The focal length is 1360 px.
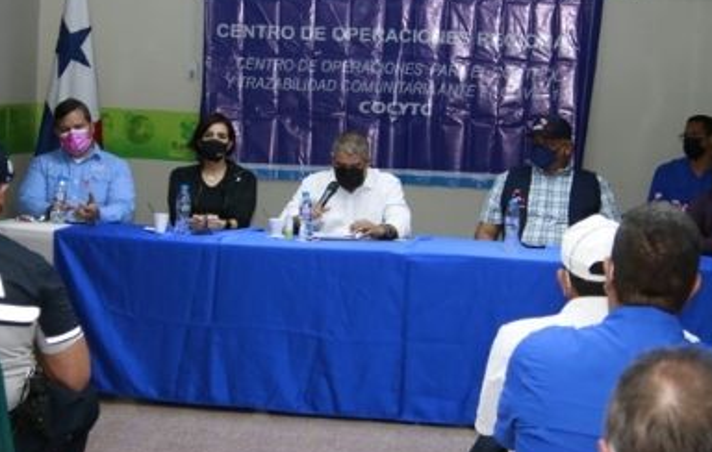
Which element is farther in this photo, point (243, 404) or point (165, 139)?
point (165, 139)

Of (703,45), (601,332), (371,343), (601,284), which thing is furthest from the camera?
(703,45)

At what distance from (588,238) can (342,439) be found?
2.50 metres

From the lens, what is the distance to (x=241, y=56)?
845 cm

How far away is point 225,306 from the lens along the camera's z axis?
5861 mm

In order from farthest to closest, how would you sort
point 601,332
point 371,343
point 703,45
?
1. point 703,45
2. point 371,343
3. point 601,332

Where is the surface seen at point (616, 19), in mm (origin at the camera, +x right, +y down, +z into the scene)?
(1578, -1253, 8299)

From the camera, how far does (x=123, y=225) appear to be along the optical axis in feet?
20.3

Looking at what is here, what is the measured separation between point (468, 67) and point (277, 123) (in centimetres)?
123

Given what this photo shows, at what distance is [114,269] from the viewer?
19.4 ft

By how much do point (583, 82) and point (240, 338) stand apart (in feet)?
10.8

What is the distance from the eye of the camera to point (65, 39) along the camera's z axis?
837 centimetres

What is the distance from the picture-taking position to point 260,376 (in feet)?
19.3

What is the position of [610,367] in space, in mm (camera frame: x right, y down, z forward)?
(484, 270, 2601)

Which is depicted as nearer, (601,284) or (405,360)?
(601,284)

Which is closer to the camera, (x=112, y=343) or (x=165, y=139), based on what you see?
(x=112, y=343)

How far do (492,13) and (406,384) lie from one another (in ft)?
10.4

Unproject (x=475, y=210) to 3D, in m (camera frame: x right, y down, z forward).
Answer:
(0.74, -0.10, 8.50)

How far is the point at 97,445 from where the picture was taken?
5414 mm

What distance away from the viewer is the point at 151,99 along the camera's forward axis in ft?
28.4

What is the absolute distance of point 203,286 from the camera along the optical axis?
5851 mm

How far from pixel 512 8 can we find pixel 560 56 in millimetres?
412

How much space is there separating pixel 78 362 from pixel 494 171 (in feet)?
17.0
